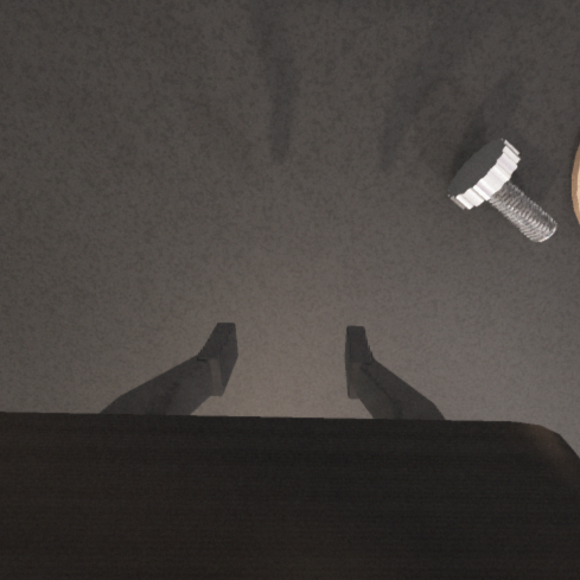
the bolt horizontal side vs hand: right
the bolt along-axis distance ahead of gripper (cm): 3.5
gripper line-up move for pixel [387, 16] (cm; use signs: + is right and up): 3.7, 11.1
